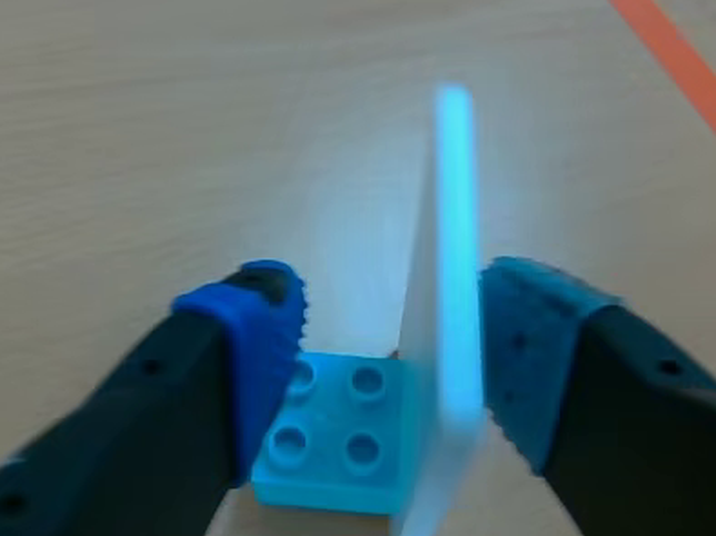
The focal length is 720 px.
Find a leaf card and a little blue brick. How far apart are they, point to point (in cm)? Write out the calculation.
Leaf card: at (455, 280), depth ≈ 11.3 cm
Little blue brick: at (335, 435), depth ≈ 16.7 cm
Difference across the image ≈ 4.2 cm
Depth difference = 16.7 - 11.3 = 5.4 cm
Distance = sqrt(difference across the image^2 + depth difference^2) = sqrt(4.2^2 + 5.4^2) = 6.8 cm
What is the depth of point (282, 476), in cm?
15.9
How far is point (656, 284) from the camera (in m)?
0.213
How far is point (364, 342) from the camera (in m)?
0.190
